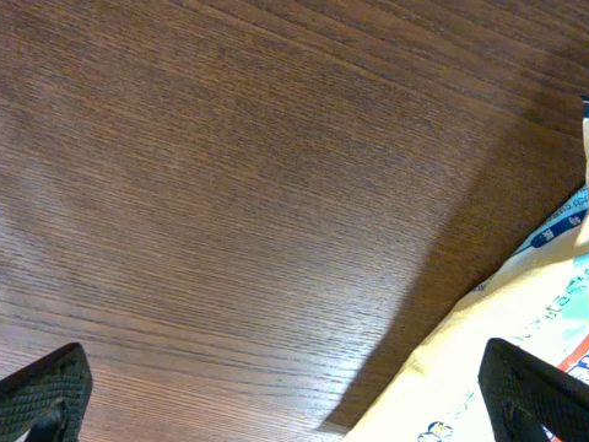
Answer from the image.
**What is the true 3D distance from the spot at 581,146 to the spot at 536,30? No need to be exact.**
around 55 millimetres

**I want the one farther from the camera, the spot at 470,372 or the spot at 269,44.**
the spot at 470,372

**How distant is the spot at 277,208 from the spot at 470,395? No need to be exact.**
around 129 millimetres

